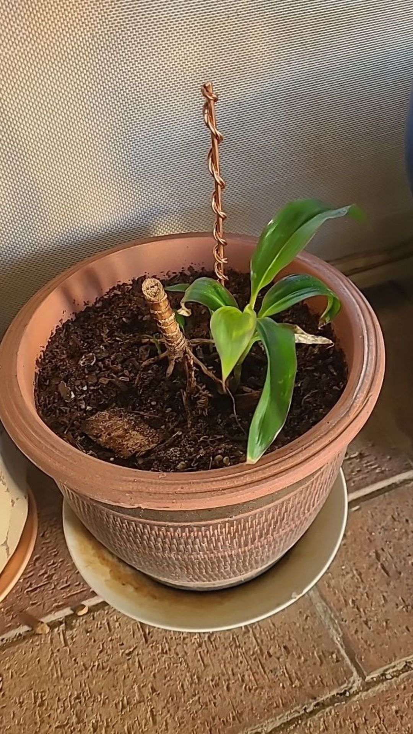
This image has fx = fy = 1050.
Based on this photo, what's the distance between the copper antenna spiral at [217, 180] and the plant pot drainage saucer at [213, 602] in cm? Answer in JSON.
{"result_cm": 47.5}
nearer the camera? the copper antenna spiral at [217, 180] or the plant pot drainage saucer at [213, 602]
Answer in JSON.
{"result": "copper antenna spiral"}
